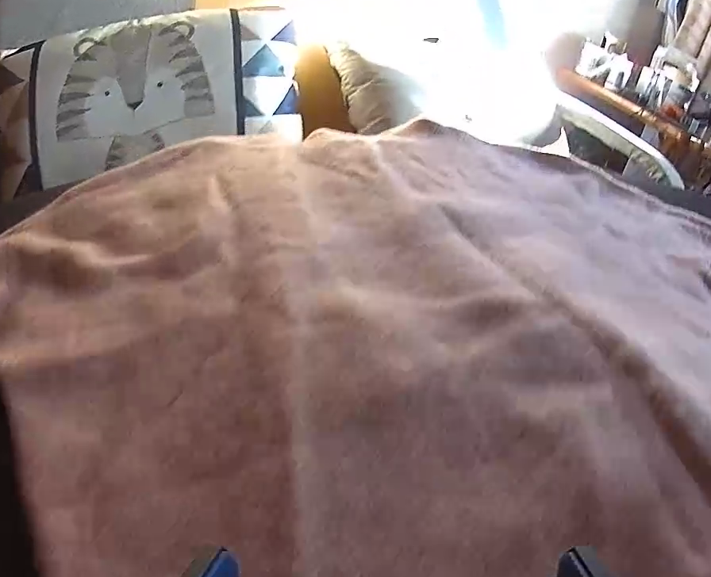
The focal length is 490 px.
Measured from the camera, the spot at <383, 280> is 24.8 cm away.
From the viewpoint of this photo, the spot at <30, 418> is 17.1 cm away.
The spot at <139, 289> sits 22.6 cm from the camera.
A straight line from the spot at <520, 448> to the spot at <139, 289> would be 18.9 cm long.
